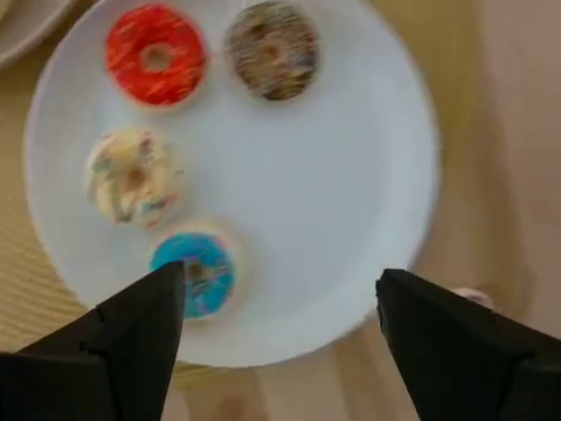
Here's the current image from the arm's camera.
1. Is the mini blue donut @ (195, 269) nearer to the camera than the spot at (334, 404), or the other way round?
The mini blue donut @ (195, 269)
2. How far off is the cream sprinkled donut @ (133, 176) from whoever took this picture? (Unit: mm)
169 millimeters
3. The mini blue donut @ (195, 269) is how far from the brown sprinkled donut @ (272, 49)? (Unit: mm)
112 millimeters
